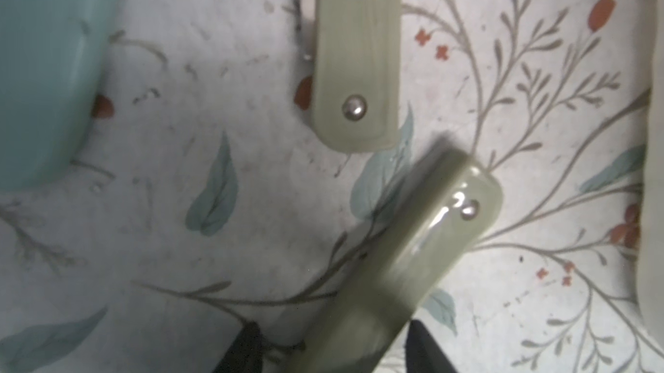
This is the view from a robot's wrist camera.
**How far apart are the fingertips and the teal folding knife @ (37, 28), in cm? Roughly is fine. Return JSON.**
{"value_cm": 10}

